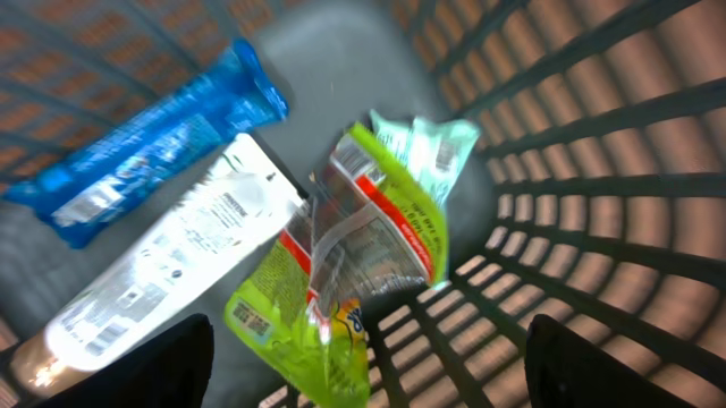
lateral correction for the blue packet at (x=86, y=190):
left
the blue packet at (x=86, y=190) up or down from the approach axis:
down
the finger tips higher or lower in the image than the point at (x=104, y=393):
higher
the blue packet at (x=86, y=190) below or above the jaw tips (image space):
above
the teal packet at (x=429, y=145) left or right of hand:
right
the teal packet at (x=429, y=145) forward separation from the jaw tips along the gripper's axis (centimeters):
19.0
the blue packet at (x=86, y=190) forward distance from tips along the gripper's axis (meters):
0.156
